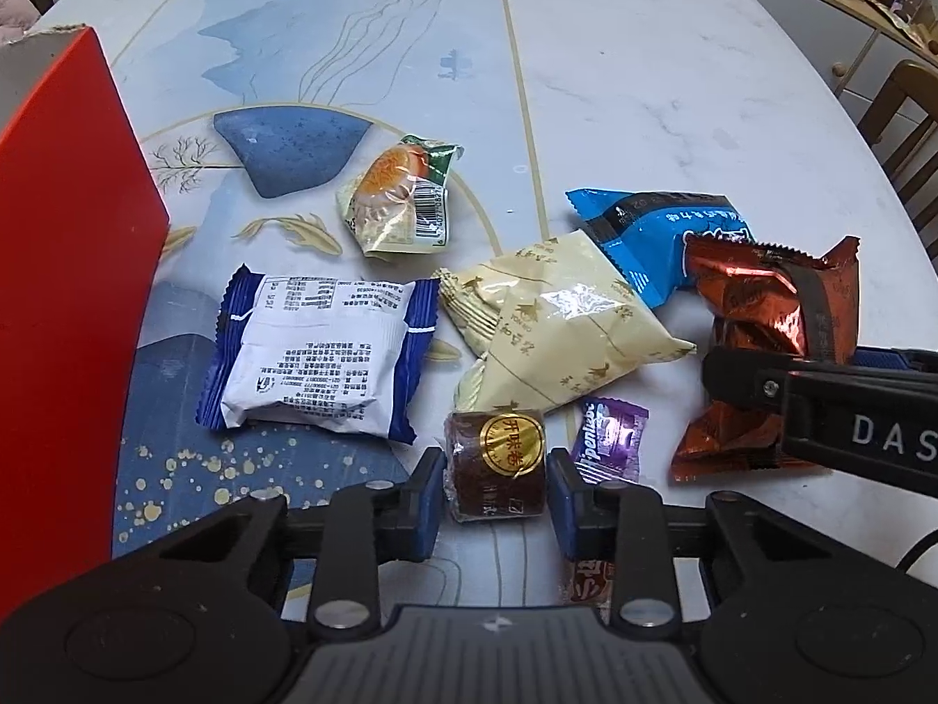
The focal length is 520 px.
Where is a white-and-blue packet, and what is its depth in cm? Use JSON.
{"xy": [320, 352], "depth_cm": 16.7}
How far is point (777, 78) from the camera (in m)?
0.360
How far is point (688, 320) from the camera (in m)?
0.219
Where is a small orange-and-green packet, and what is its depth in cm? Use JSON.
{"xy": [397, 198], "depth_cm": 18.5}
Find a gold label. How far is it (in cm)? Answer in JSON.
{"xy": [497, 466], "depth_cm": 14.6}
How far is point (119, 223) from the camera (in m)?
0.154
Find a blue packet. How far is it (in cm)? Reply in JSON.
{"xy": [648, 235], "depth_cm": 20.0}
